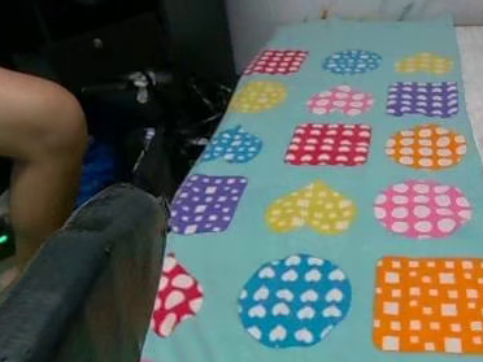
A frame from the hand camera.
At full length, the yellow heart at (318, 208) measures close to 12.2 centimetres.
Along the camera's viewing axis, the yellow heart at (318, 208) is 73.0 centimetres out.
